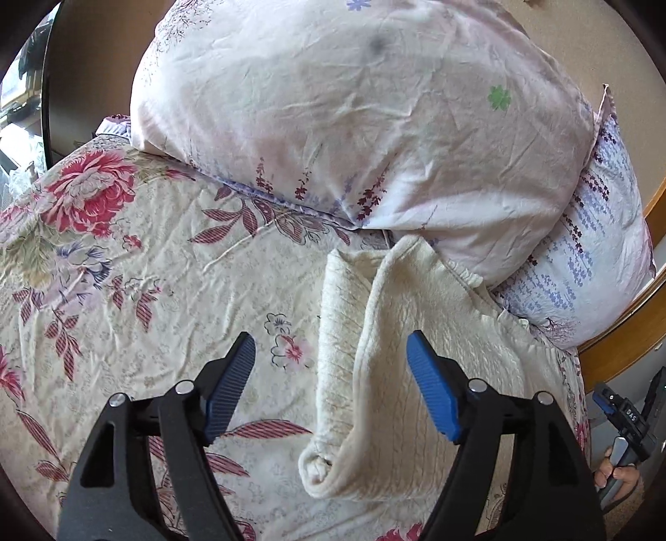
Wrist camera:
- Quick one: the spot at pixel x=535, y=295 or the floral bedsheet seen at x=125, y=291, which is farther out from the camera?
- The spot at pixel x=535, y=295, it's more distant.
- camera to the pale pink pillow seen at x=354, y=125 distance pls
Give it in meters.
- 0.170 meters, roughly.
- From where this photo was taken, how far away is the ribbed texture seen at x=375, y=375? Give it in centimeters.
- Maybe 16.2 centimeters.
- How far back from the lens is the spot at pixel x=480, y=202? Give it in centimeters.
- Depth: 20.3 centimeters.
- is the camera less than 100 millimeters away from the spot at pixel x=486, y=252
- nope
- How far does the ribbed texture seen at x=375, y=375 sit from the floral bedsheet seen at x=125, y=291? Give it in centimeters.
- Roughly 18.2 centimeters.
